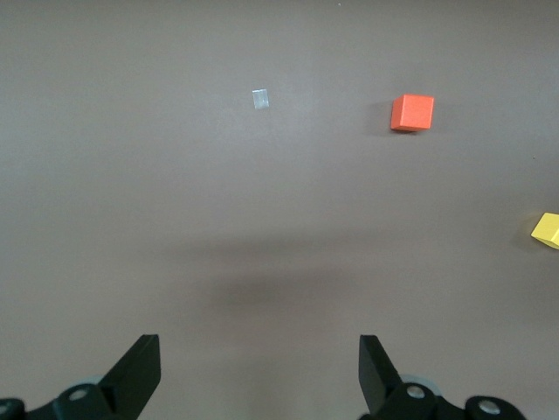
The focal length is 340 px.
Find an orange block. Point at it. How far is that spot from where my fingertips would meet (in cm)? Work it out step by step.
Where the fingertips would meet: pixel (261, 341), depth ≈ 16.4 cm
Orange block: pixel (412, 109), depth ≈ 53.0 cm
Forward = object depth - fingertip depth = 53.0 - 16.4 = 36.6 cm
Right of the fingertips ≈ 21.5 cm
Down from the fingertips ≈ -22.6 cm
Total distance = √(forward² + right² + down²) = √(36.6² + 21.5² + (-22.6)²) = 48.1 cm
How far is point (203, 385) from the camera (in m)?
0.65
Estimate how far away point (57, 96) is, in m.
0.56
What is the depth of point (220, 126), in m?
0.57
